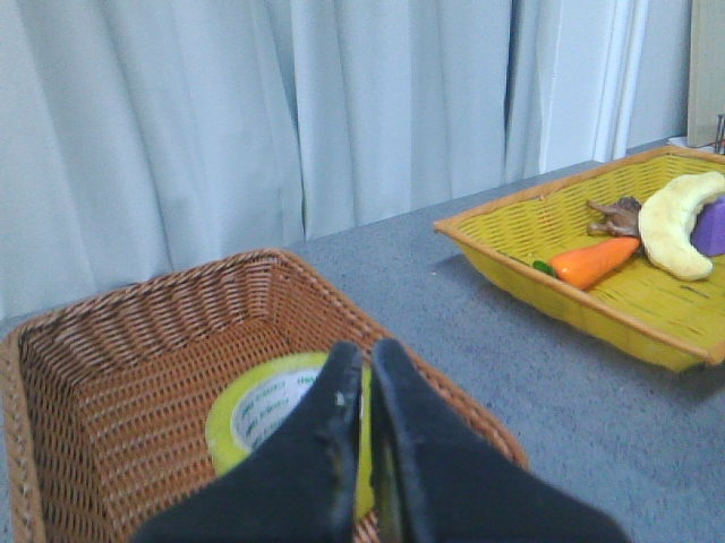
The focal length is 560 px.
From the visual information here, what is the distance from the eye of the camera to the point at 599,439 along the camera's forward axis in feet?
1.289

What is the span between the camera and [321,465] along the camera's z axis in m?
0.066

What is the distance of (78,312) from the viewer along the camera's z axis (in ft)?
1.478

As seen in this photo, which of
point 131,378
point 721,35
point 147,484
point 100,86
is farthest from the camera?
point 721,35

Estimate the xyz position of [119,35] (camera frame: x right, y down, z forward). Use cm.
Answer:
(-23.1, -20.2, 53.4)

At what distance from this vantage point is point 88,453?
1.263 ft

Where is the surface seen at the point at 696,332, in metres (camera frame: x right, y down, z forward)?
(0.286, 0.072, 0.485)

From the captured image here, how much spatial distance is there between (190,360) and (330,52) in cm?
36.3

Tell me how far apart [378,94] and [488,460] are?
0.670 metres

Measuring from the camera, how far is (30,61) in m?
0.477

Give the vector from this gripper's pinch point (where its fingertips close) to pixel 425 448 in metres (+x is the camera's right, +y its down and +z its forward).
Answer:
(0.008, -0.008, -0.046)

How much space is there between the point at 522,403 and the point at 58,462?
0.318 metres

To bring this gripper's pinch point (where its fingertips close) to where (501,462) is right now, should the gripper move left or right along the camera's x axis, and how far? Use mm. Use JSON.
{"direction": "right", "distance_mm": 17}

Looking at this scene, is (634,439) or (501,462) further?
(634,439)

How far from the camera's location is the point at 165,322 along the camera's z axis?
485 mm

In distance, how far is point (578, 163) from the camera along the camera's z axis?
922 millimetres

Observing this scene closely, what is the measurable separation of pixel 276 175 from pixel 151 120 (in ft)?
0.461

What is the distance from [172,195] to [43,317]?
213 mm

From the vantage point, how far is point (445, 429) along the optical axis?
76mm

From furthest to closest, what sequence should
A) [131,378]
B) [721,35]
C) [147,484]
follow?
1. [721,35]
2. [131,378]
3. [147,484]

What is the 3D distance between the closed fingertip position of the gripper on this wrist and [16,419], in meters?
0.314

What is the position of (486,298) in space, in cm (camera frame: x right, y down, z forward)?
(12.4, 5.0, 56.4)

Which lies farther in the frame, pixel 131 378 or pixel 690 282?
pixel 690 282

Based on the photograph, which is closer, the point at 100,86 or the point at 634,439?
the point at 634,439

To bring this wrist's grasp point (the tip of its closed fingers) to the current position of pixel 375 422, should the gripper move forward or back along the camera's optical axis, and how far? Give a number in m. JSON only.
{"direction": "back", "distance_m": 0.022}

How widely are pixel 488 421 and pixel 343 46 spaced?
18.66 inches

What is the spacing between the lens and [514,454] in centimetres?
30.1
